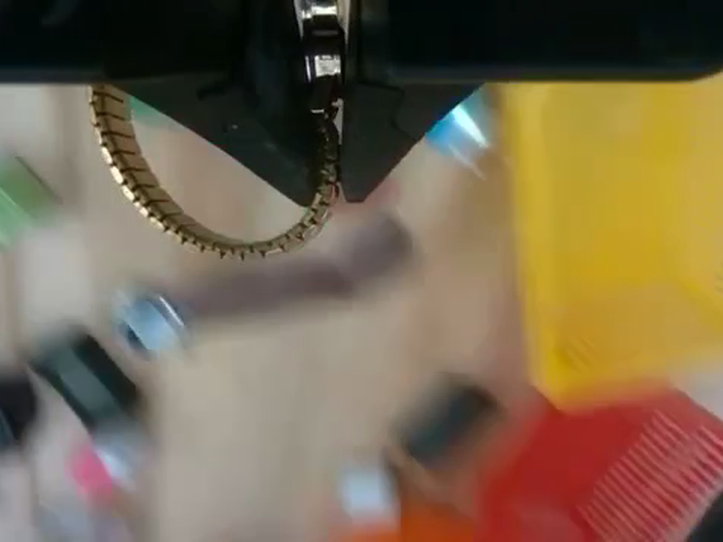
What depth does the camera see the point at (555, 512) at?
around 0.351 meters

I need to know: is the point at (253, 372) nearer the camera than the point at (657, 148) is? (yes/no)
no

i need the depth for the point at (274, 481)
around 0.351 meters

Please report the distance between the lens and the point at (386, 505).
around 0.323 meters

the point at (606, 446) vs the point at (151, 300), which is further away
the point at (606, 446)

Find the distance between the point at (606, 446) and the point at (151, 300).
around 0.314 meters

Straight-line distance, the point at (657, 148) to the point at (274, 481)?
around 0.319 meters

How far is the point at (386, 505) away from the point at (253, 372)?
around 0.126 meters

